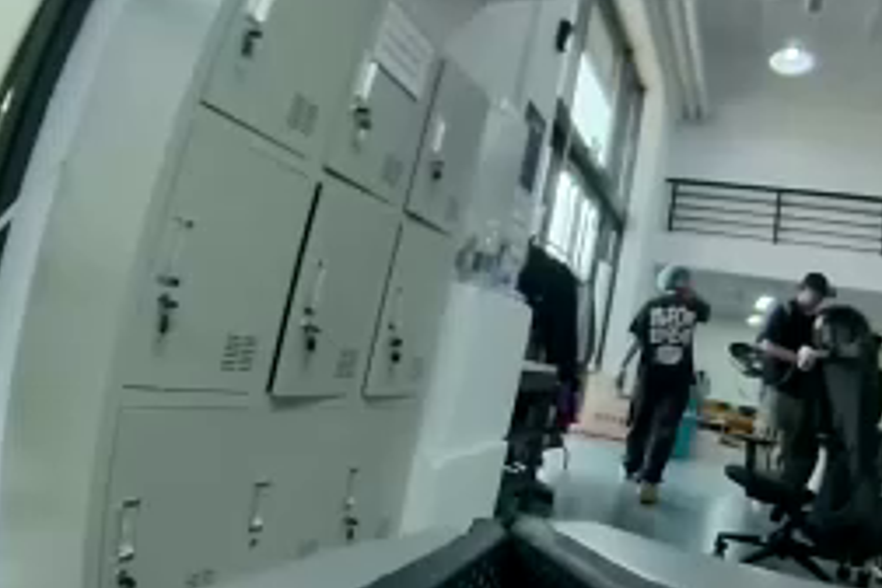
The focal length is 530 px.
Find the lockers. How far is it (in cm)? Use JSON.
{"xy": [306, 299], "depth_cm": 100.5}
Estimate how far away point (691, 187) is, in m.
6.78
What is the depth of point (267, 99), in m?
0.87
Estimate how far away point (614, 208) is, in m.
5.60
